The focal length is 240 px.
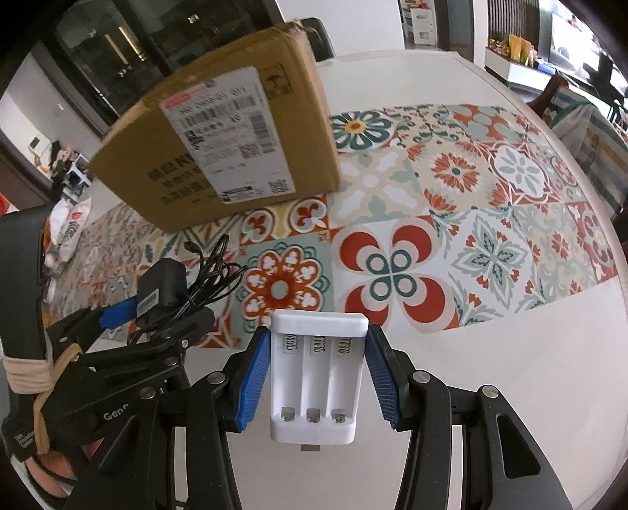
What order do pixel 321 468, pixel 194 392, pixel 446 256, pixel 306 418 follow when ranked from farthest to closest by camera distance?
pixel 446 256 → pixel 321 468 → pixel 306 418 → pixel 194 392

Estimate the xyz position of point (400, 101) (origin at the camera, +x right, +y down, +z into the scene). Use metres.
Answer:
(0.120, -0.244, 0.273)

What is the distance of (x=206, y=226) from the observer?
0.260 meters

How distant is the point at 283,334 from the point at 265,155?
141mm

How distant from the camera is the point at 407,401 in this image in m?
0.068

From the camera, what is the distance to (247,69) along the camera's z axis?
0.347ft

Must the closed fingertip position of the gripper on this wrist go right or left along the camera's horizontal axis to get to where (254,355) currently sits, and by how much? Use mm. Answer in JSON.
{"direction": "left", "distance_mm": 27}

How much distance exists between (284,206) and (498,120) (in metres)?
0.325

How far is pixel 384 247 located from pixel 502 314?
0.113m

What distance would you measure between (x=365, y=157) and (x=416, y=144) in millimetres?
64

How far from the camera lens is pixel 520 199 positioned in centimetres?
17.4

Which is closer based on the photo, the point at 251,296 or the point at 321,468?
the point at 321,468

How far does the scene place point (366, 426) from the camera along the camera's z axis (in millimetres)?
144

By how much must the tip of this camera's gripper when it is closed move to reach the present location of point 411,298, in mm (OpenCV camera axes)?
(69, -15, 43)

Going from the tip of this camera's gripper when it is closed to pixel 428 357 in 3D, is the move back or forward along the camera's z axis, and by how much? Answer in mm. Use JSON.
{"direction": "forward", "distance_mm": 23}

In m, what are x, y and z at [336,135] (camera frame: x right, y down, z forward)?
(0.024, -0.168, 0.267)

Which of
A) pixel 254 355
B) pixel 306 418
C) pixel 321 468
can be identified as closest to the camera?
pixel 254 355

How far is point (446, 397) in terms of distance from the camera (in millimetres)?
62

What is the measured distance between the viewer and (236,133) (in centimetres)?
15.2

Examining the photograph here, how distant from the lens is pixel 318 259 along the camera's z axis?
0.671 feet

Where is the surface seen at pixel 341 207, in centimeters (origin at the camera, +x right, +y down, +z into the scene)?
(2.2, -5.8, 22.0)

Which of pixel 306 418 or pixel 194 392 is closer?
pixel 194 392

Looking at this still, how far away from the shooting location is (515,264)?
0.509 ft

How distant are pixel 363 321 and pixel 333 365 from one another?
2.7cm

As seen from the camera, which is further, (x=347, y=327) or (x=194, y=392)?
(x=347, y=327)

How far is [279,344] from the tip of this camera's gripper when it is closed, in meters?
0.024

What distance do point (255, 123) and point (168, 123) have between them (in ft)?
0.227
